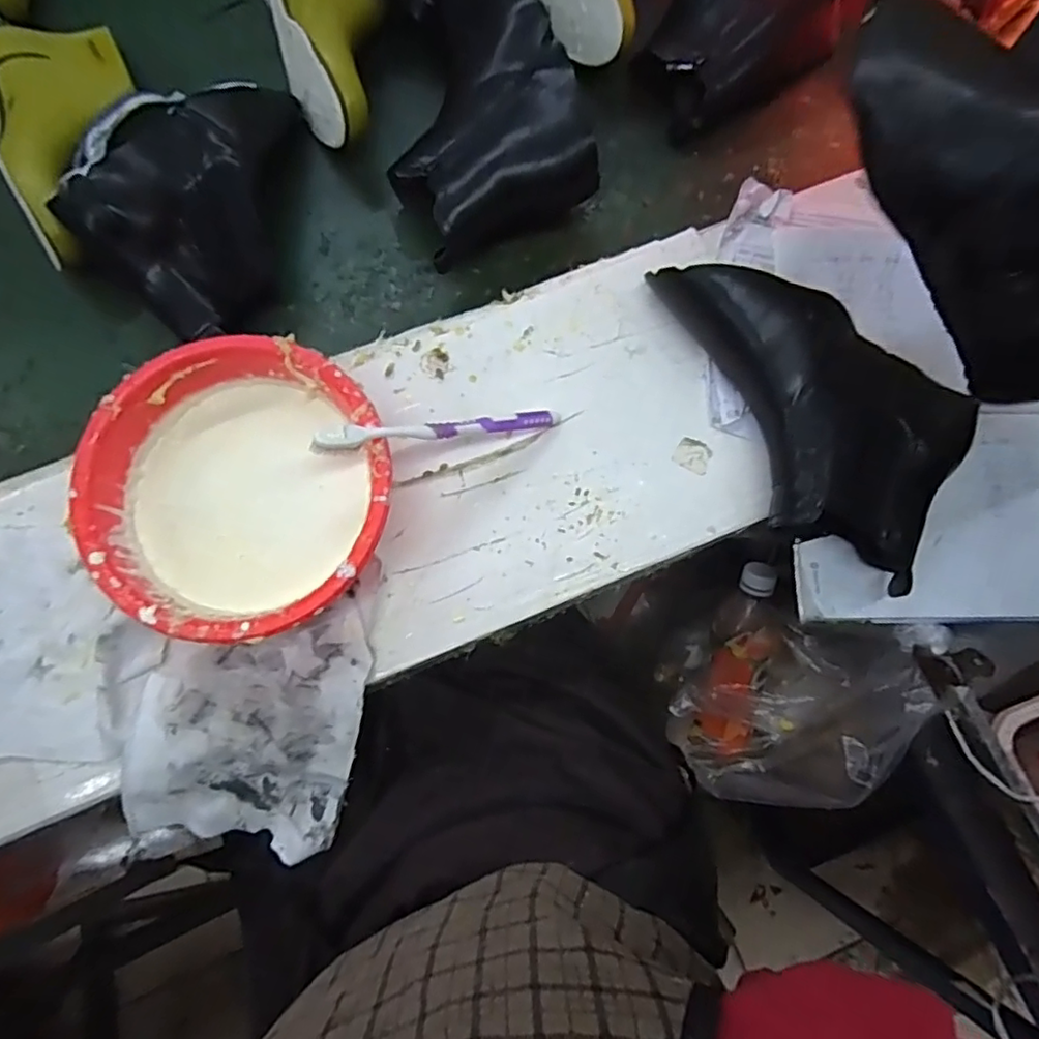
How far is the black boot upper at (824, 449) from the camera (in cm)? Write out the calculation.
Edges: (645, 278), (936, 491)
Real size across the view: about 25.9 cm
Size in pixels = sqrt((936 - 645)^2 + (491 - 278)^2) = 361 px
Focal length: about 630 px
Distance = focal length * real size / size in pixels = 630 * 25.9 / 361 = 45.2 cm
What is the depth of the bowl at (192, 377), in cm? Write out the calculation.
Edges: (69, 483), (393, 483)
Real size across the view: about 22.0 cm
Size in pixels = 393 - 69 = 324 px
Distance = focal length * real size / size in pixels = 630 * 22.0 / 324 = 42.8 cm
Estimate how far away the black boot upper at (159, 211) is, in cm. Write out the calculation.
Edges: (177, 92), (179, 339)
Real size across the view: about 19.8 cm
Size in pixels = sqrt((179 - 177)^2 + (339 - 92)^2) = 247 px
Distance = focal length * real size / size in pixels = 630 * 19.8 / 247 = 50.5 cm
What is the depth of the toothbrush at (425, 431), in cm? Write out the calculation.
Edges: (311, 441), (557, 422)
Real size across the view: about 16.8 cm
Size in pixels = sqrt((557 - 311)^2 + (441 - 422)^2) = 247 px
Distance = focal length * real size / size in pixels = 630 * 16.8 / 247 = 42.9 cm
